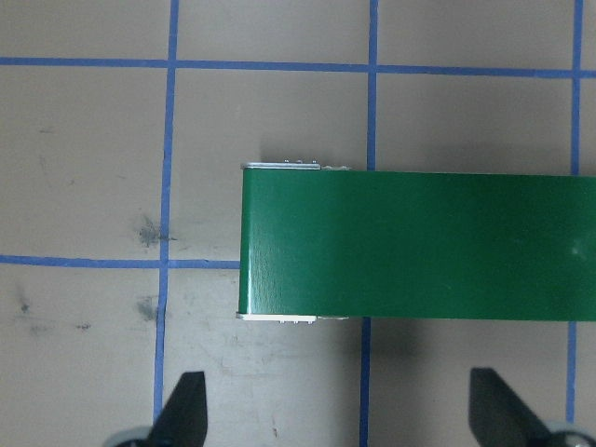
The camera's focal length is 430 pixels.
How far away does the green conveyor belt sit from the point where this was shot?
around 440 millimeters
